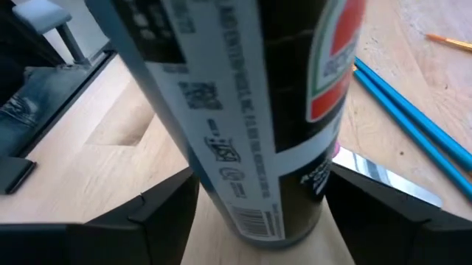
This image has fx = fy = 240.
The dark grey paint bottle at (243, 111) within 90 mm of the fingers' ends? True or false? true
